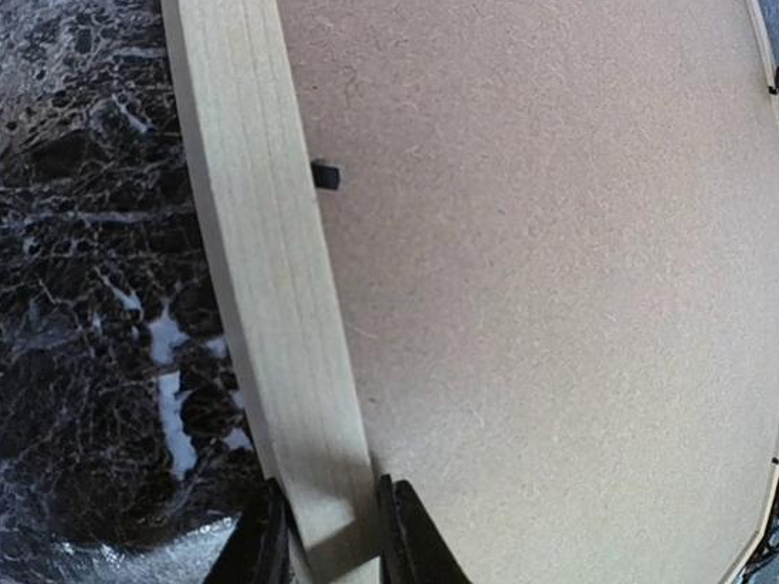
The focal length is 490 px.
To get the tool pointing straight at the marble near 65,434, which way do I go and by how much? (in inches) 2.3 inches left; 0.5 inches up.
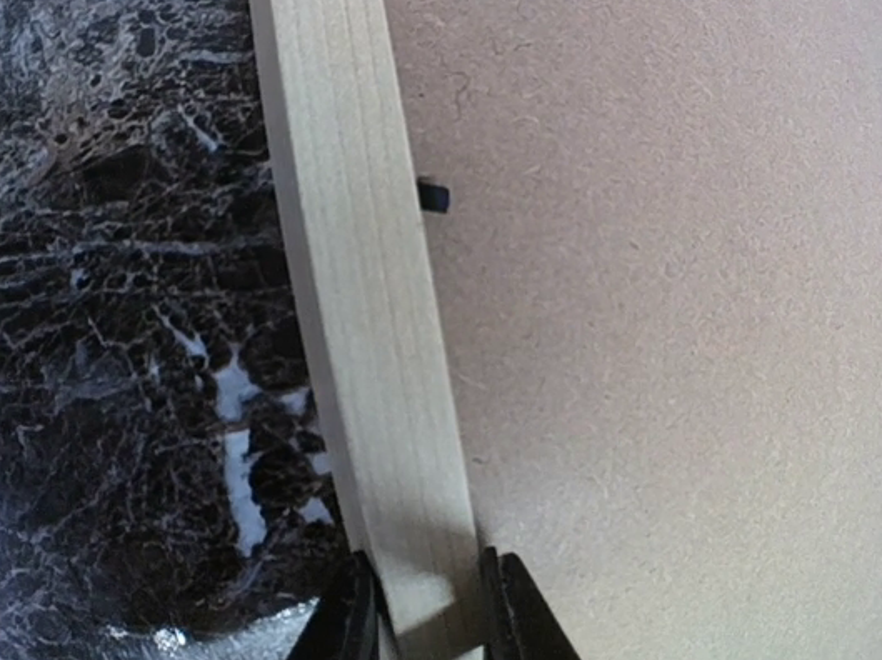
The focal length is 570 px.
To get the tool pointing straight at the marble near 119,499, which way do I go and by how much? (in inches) 2.3 inches left; 0.5 inches up.
